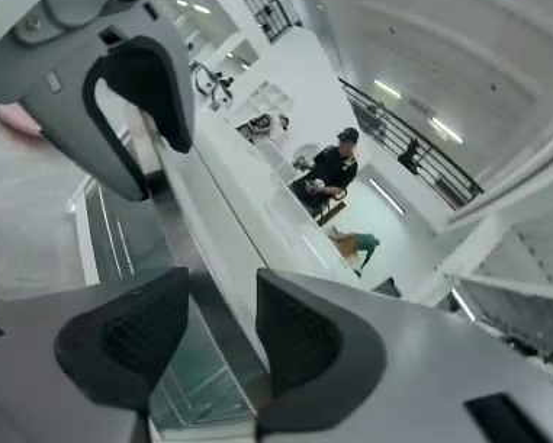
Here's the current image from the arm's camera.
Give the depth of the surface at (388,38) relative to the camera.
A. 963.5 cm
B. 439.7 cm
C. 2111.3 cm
B
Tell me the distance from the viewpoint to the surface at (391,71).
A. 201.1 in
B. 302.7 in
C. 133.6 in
A
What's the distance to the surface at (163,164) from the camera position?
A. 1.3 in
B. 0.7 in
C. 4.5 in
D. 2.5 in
C
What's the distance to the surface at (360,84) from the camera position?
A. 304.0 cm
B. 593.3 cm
B
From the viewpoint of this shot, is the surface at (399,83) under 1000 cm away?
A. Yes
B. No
A
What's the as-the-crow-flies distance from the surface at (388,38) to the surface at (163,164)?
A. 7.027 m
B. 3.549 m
A
